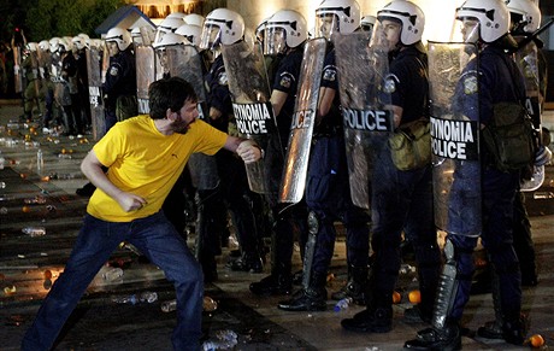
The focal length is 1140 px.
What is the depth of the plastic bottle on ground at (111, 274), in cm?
931.2
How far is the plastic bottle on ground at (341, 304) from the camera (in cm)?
810.5
